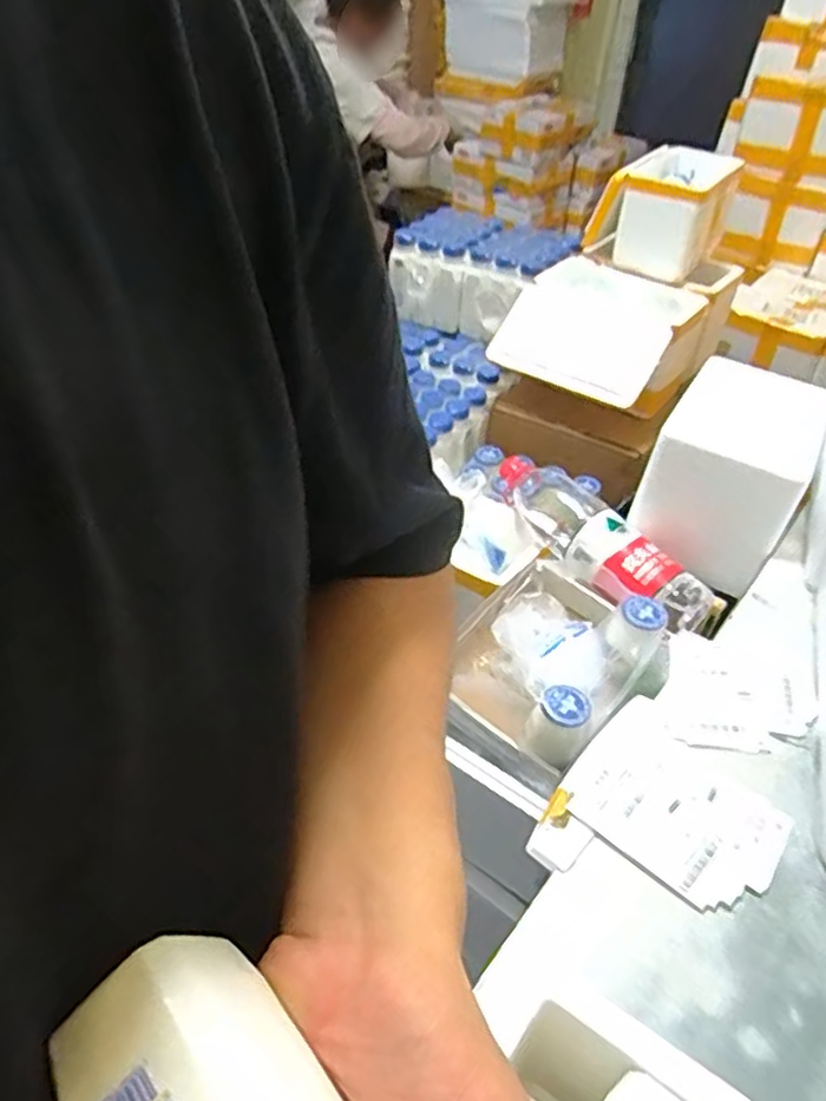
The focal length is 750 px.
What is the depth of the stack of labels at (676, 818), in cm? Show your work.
Endpoints: (590, 743), (766, 891)
Real size ≈ 20.1 cm
Apparent size = √((766 − 590)² + (891 − 743)²) = 230 px
Distance = focal length × real size ÷ apparent size = 750 × 20.1 ÷ 230 = 65.5 cm
